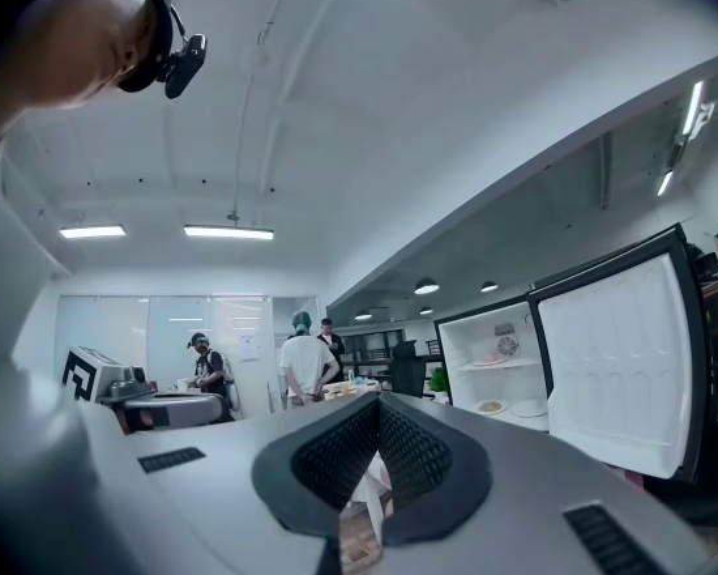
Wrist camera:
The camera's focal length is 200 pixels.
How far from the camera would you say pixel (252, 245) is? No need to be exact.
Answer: It's 363 cm away.
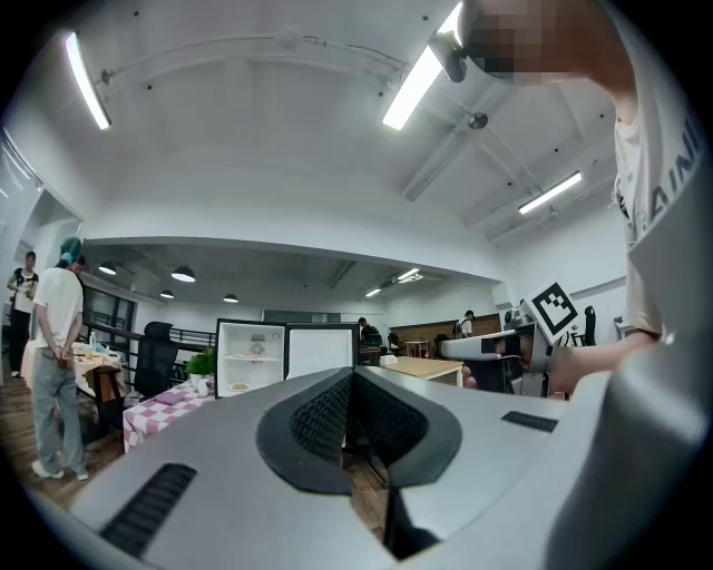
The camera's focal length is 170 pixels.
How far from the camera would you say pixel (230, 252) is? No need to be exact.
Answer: It's 349 cm away.
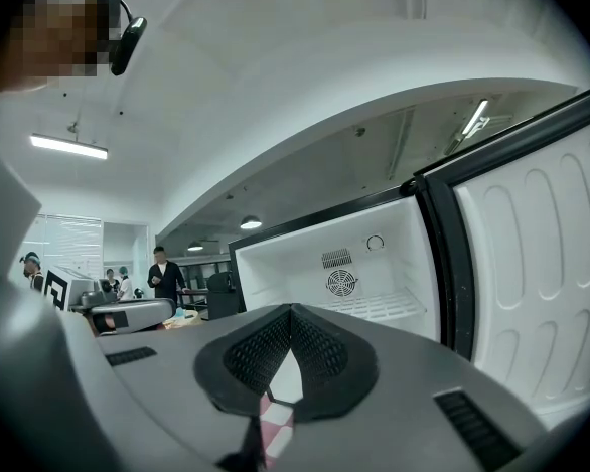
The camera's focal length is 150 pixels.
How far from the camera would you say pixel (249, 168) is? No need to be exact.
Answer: It's 149 cm away.
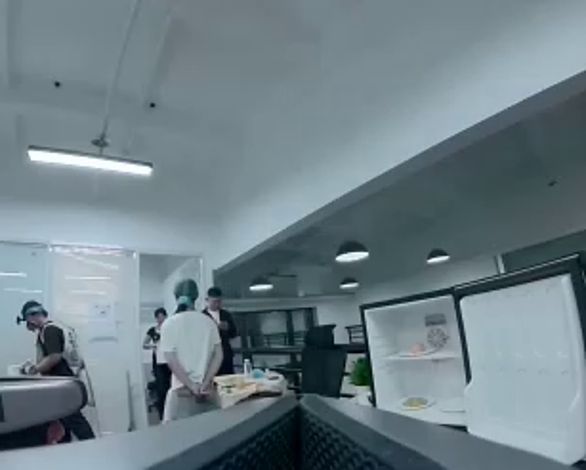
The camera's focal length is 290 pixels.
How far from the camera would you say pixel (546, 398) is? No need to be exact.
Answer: It's 44 cm away.
